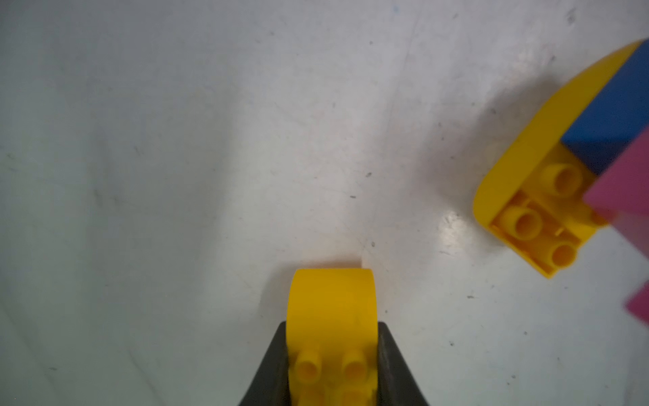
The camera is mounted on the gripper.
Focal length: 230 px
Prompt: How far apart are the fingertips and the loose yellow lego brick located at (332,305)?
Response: 1.2 in

